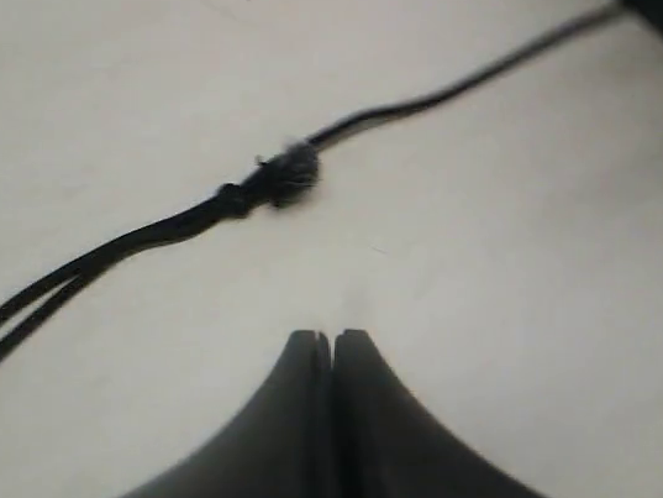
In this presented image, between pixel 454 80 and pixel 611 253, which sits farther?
pixel 454 80

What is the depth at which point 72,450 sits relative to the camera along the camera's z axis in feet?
1.053

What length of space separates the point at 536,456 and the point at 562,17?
0.311 m

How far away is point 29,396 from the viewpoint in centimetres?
33.2

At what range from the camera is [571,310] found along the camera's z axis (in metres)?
0.354

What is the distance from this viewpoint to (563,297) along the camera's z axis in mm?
357

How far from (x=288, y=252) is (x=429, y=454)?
0.972 feet

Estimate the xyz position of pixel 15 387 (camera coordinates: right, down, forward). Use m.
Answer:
(-0.170, 0.074, 0.333)

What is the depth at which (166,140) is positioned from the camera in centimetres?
39.7

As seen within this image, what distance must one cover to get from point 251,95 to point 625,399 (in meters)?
0.295

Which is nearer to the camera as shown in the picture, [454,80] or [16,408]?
[16,408]

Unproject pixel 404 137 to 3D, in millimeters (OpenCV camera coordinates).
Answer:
(48, -74, 401)

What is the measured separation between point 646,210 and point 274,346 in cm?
24.5

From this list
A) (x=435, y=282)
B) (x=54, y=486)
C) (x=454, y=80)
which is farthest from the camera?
(x=454, y=80)

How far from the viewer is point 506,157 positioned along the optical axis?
1.299 feet

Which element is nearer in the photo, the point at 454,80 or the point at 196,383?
the point at 196,383

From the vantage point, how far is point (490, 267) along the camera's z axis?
0.365m

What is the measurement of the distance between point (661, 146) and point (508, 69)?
113mm

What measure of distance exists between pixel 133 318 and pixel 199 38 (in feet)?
0.678

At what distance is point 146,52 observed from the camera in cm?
42.6

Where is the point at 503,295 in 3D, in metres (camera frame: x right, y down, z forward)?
(0.101, 0.028, 0.358)

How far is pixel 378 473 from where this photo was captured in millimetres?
68

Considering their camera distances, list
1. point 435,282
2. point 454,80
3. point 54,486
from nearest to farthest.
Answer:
point 54,486, point 435,282, point 454,80
